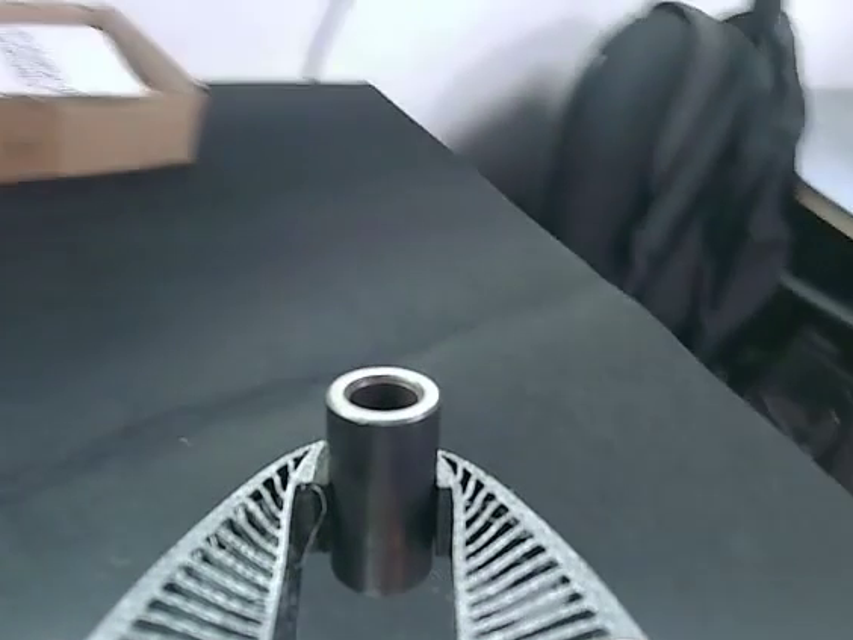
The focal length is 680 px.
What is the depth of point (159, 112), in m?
0.398
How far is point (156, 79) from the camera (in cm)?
41.0
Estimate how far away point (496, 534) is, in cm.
10.7
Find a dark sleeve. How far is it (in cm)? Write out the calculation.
Position in the image: (384, 513)
Endpoints: (377, 595), (385, 367)
Span in the image = √((385 − 377)² + (595 − 367)²) = 228 px
Real span ≈ 4.1 cm
Distance = focal length × real span ÷ span in the image = 680 × 4.1 ÷ 228 = 12.2 cm
